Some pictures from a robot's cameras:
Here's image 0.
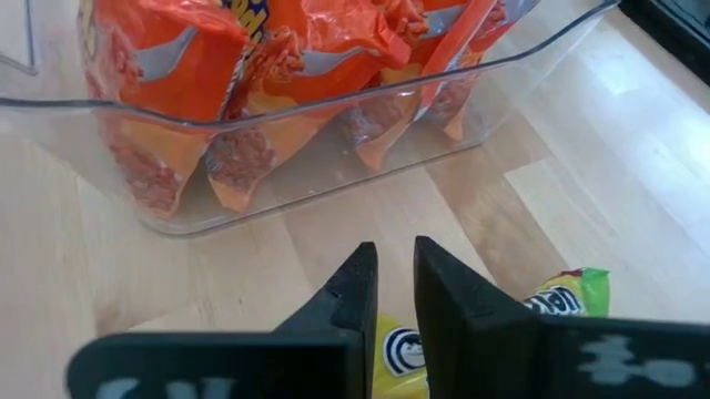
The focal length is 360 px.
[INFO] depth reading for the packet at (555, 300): 14 centimeters
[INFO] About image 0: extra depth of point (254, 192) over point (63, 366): 6 centimeters
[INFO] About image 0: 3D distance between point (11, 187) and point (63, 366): 10 centimeters
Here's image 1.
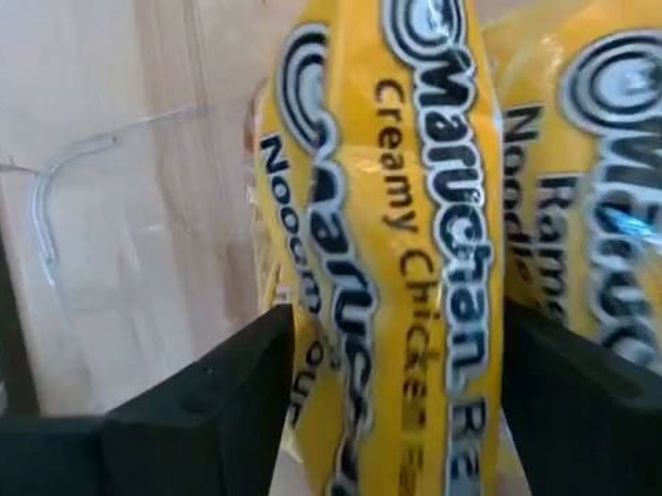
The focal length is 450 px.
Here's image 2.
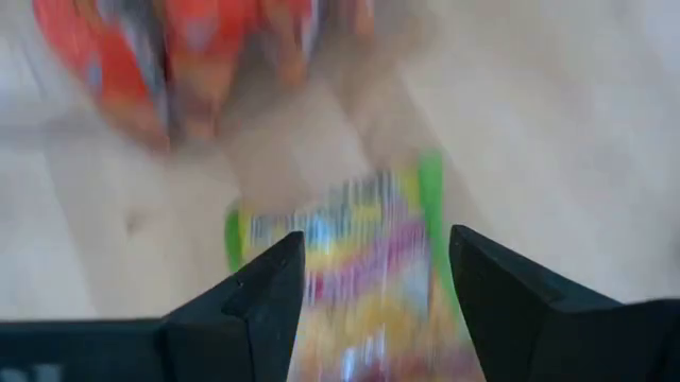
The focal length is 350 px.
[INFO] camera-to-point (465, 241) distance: 9 centimeters
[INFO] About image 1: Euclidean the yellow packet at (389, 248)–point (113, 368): 14 centimeters
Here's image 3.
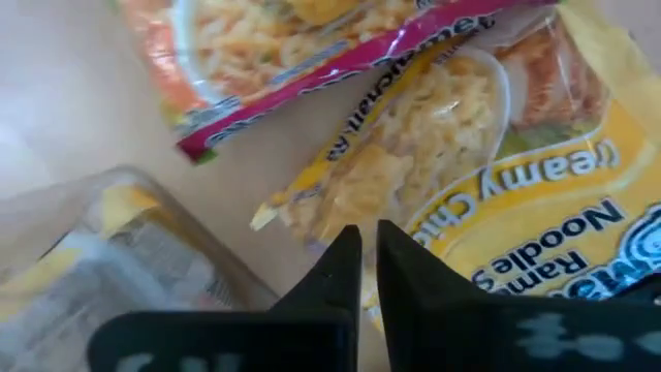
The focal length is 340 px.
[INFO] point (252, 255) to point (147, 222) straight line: 5 centimeters
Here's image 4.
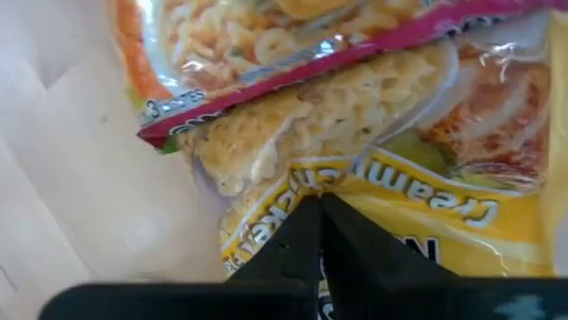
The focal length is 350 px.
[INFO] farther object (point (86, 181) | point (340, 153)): point (86, 181)
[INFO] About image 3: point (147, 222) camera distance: 16 centimeters
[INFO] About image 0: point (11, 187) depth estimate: 18 centimeters
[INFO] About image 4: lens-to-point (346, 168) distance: 10 centimeters
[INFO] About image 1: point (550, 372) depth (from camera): 8 centimeters
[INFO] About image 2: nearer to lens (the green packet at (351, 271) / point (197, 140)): the green packet at (351, 271)
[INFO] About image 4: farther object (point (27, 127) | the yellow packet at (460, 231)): point (27, 127)
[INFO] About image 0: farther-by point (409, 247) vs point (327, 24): 4 centimeters
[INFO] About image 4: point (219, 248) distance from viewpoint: 14 centimeters
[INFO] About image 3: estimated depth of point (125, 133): 15 centimeters
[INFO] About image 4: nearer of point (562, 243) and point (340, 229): point (340, 229)
